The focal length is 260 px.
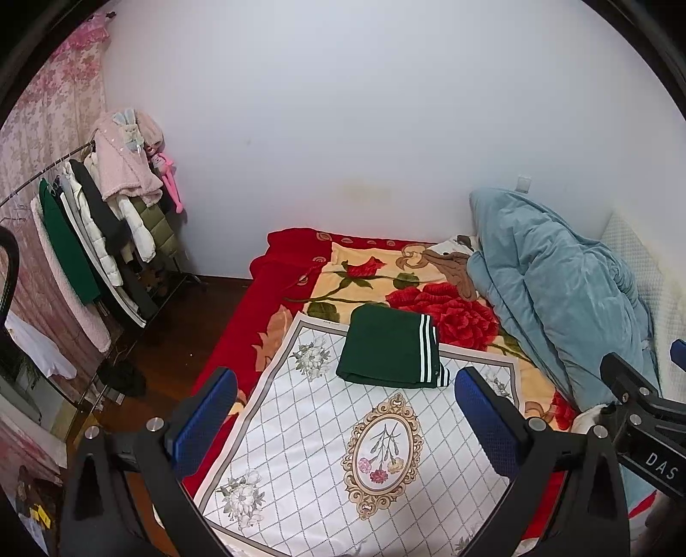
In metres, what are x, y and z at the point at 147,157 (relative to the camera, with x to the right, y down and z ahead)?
(-1.018, -0.690, 0.949)

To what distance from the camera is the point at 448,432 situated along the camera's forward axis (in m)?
0.566

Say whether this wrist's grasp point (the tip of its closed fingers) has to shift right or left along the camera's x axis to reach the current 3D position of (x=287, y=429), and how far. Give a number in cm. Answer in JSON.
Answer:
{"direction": "left", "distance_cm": 14.8}

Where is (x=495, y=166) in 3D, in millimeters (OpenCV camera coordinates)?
(649, -535, 912)

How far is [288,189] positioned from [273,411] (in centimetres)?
98.0

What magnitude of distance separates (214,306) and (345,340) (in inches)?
44.76

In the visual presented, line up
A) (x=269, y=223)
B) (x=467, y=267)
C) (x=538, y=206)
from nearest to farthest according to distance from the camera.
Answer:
(x=538, y=206) < (x=467, y=267) < (x=269, y=223)

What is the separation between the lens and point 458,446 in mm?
530

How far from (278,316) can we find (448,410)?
2.053 feet

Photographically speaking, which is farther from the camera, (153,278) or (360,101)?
(153,278)

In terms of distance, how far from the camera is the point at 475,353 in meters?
0.787

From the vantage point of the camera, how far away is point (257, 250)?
4.783ft

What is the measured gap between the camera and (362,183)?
3.648 ft

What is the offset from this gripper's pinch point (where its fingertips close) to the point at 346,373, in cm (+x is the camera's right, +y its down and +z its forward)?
(0.6, 19.2, 56.8)

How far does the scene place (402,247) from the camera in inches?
47.77

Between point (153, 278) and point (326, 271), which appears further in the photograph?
point (153, 278)

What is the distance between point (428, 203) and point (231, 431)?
45.52 inches

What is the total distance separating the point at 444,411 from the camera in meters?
0.614

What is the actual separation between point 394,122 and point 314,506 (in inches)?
50.37

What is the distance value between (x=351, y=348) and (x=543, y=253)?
69.0cm

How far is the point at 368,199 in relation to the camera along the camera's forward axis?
3.814ft

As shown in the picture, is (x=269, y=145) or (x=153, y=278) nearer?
(x=269, y=145)

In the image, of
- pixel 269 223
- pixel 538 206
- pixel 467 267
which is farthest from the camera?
pixel 269 223

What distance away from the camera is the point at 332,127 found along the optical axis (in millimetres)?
960

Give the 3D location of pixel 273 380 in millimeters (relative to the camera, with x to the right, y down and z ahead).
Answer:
(-208, 264, 729)

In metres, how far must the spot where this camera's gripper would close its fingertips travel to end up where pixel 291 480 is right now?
0.574

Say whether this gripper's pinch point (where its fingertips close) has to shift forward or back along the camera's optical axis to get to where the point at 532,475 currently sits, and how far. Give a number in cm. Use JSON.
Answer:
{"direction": "back", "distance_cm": 8.8}
